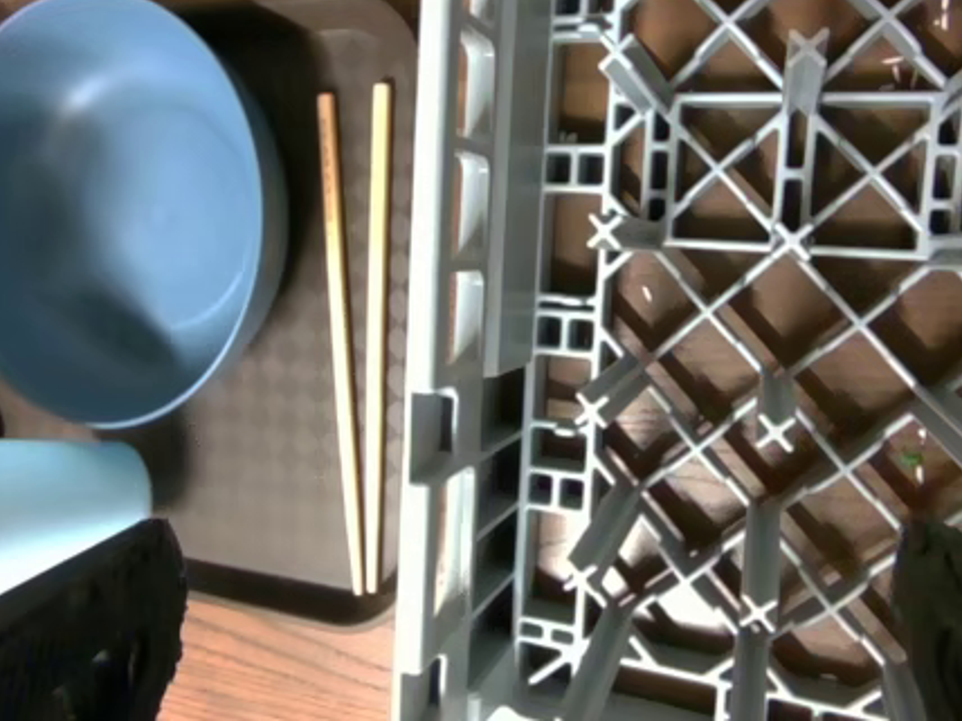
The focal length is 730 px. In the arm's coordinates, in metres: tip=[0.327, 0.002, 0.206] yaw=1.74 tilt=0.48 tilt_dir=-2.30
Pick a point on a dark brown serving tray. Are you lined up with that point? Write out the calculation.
Dark brown serving tray: pixel (239, 452)
Spot straight below the gripper: (690, 371)
Offset right in the image: about -0.228 m
Offset up in the image: about -0.053 m
Image right, in the arm's axes = (cos(yaw), sin(yaw)) = (cos(1.74), sin(1.74)) = (-0.168, 0.986)
Image up, in the arm's axes = (-sin(yaw), cos(yaw)) = (-0.986, -0.168)
Move = offset right * image right + offset up * image up = -0.228 * (-0.168, 0.986) + (-0.053) * (-0.986, -0.168) = (0.091, -0.216) m
Goal = tip + move = (0.327, 0.002) + (0.091, -0.216) = (0.418, -0.214) m
Distance to move = sqrt(0.091^2 + (-0.216)^2) = 0.234 m
Lined up (within 0.02 m)? 0.234 >= 0.02, so no
